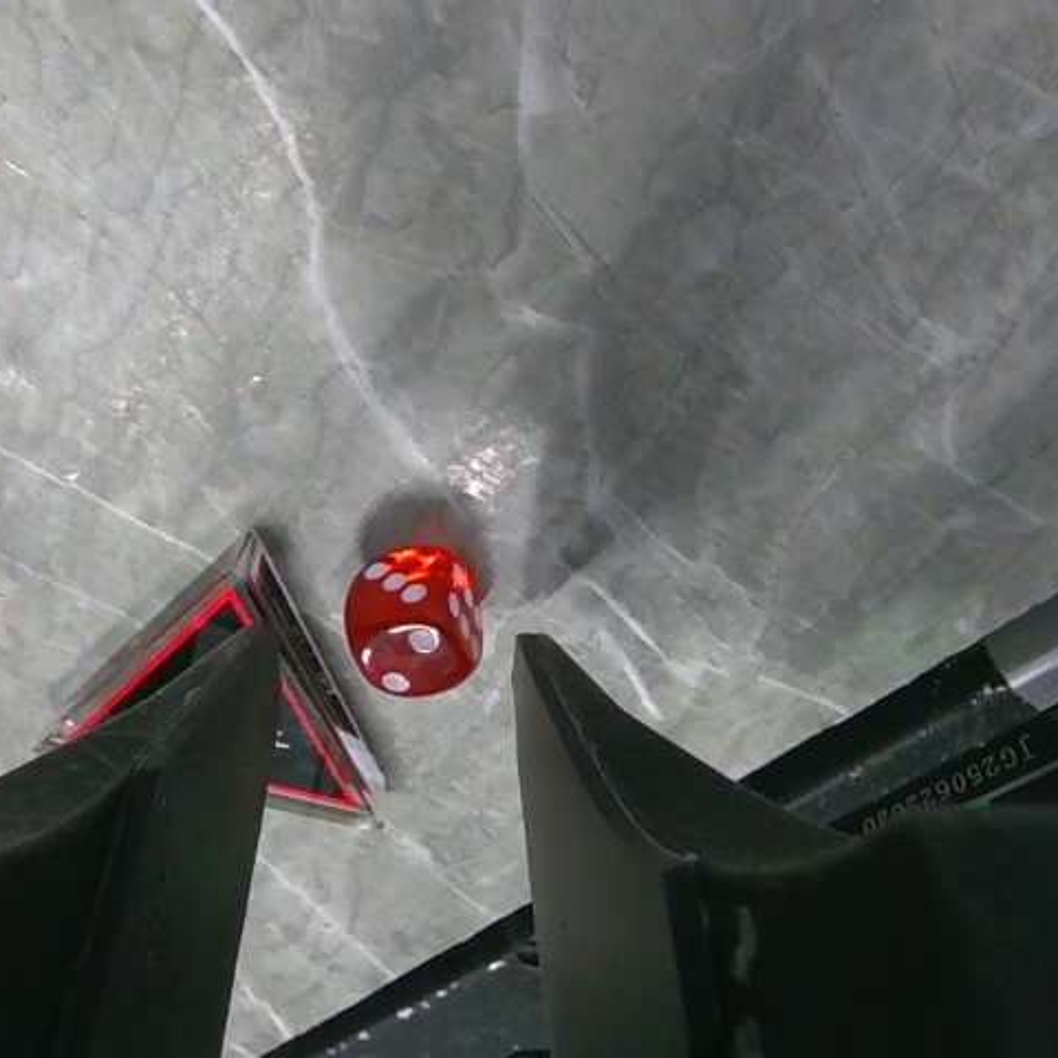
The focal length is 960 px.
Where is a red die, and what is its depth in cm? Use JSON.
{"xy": [415, 618], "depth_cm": 14.3}
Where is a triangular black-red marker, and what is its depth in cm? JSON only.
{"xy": [325, 770], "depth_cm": 18.1}
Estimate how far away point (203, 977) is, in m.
0.099
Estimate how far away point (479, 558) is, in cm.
15.5
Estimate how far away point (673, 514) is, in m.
0.145
